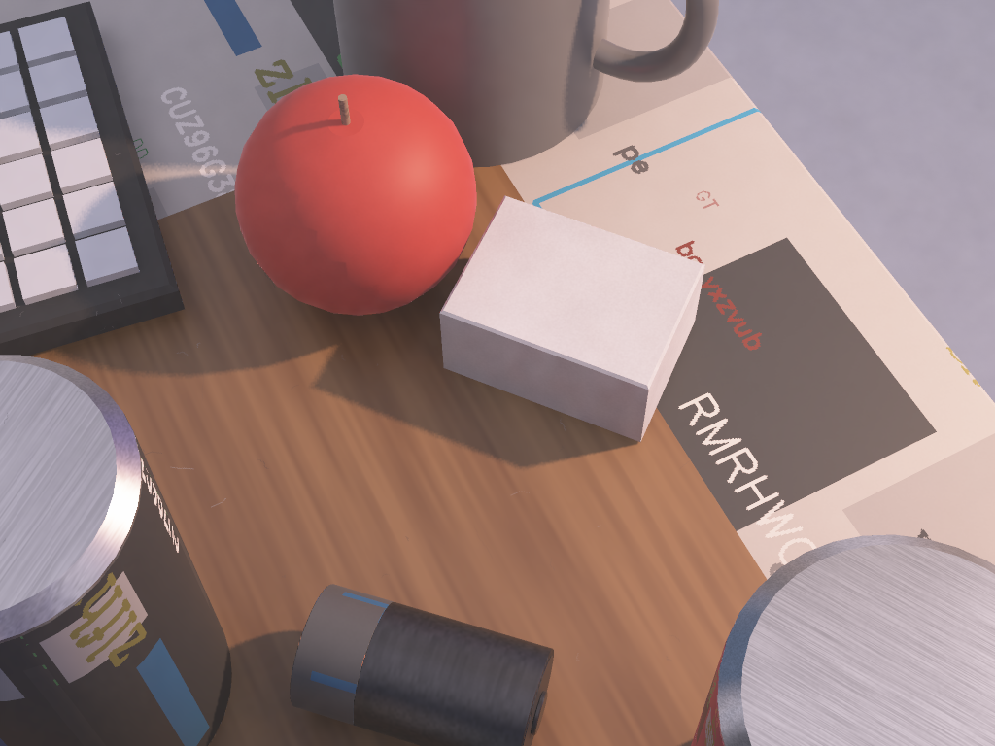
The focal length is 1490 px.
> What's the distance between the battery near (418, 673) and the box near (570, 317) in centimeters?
~11.3 centimetres
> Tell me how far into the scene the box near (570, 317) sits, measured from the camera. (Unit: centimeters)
~42.3 centimetres
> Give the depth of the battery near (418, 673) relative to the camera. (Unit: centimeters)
~36.8 centimetres
